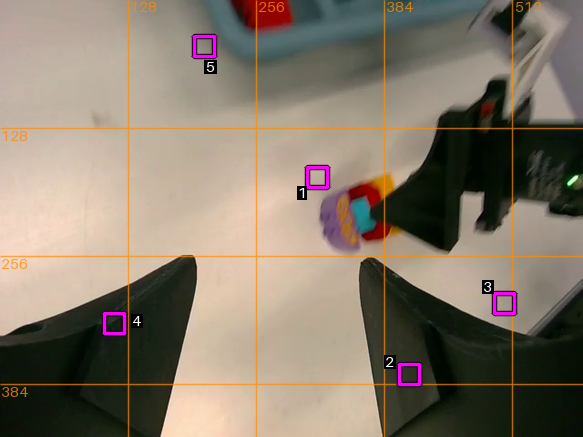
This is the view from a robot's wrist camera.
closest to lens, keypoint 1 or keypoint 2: keypoint 2
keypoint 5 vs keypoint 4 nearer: keypoint 4
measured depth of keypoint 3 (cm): 45.5
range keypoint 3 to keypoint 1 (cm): 30.0
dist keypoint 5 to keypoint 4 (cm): 34.8
